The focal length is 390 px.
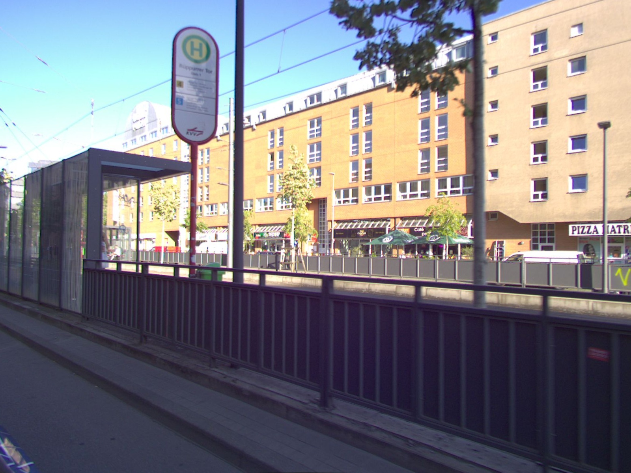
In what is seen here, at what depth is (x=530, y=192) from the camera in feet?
98.2

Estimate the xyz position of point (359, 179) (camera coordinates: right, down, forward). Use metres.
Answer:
(4.53, -5.65, 40.55)

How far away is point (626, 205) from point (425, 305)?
929 inches

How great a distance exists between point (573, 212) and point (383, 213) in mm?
15563

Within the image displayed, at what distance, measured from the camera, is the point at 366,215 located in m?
39.9

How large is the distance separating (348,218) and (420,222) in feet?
26.0

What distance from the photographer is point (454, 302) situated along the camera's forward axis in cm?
1088

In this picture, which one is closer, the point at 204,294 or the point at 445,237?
the point at 204,294

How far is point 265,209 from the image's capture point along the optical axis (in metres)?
50.0

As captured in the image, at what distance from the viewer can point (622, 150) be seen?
2659 cm

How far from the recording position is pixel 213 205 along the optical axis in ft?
187

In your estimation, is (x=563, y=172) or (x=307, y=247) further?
(x=307, y=247)

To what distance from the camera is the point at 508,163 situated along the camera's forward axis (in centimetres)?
3097

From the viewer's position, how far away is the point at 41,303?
7.50 metres

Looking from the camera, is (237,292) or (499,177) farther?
(499,177)

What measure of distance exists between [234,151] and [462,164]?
33312 mm

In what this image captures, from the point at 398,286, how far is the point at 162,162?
7986 millimetres

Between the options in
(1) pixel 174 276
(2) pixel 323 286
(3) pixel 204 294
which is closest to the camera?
(3) pixel 204 294

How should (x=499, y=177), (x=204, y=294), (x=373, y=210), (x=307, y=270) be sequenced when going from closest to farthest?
(x=204, y=294) < (x=307, y=270) < (x=499, y=177) < (x=373, y=210)

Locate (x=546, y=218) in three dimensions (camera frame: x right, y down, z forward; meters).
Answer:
(16.86, -1.24, 29.21)

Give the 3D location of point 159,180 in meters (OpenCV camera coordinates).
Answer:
(-3.36, -1.17, 8.37)

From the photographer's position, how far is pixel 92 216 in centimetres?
612

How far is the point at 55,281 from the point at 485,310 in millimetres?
9699
